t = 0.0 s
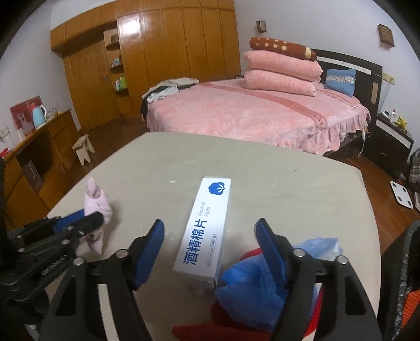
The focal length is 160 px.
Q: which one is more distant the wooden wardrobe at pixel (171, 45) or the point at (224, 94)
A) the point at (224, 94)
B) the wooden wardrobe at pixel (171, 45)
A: B) the wooden wardrobe at pixel (171, 45)
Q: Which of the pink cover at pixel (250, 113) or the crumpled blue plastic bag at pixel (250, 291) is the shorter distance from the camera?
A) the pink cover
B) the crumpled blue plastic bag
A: B) the crumpled blue plastic bag
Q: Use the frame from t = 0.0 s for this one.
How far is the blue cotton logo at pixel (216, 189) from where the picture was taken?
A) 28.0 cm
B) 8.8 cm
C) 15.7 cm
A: C) 15.7 cm
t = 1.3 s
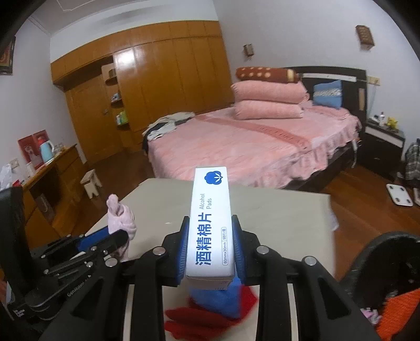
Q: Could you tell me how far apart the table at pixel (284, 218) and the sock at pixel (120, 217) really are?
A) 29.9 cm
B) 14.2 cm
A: A) 29.9 cm
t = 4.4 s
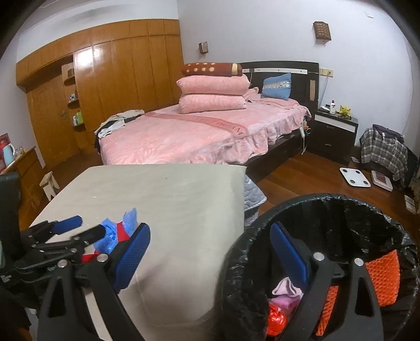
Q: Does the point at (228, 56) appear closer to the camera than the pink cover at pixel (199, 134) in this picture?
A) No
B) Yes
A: A) No
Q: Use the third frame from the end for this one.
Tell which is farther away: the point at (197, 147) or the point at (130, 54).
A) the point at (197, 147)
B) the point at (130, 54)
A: B) the point at (130, 54)
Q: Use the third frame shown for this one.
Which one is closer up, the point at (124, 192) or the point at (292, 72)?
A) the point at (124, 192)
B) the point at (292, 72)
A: A) the point at (124, 192)
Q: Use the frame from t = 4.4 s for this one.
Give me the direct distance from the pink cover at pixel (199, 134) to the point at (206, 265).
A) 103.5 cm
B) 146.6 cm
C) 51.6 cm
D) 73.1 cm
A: D) 73.1 cm
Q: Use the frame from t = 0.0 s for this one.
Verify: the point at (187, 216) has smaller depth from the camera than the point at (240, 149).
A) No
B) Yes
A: B) Yes
